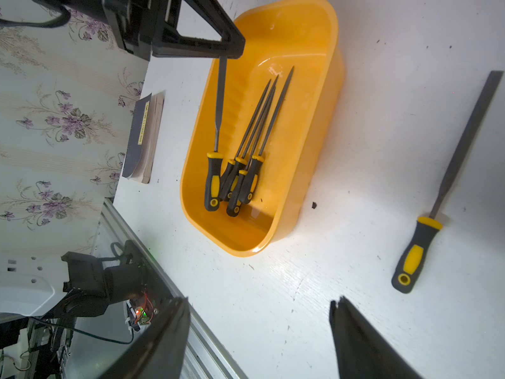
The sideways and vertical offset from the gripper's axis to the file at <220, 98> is 3.8 centimetres to the left and 6.6 centimetres up.
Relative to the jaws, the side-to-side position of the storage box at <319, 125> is 6.1 centimetres to the right.
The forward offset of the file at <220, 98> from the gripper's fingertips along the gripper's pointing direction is 17.9 centimetres.
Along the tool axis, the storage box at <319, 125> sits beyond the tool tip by 14.5 centimetres.
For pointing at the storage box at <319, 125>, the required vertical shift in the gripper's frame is up.
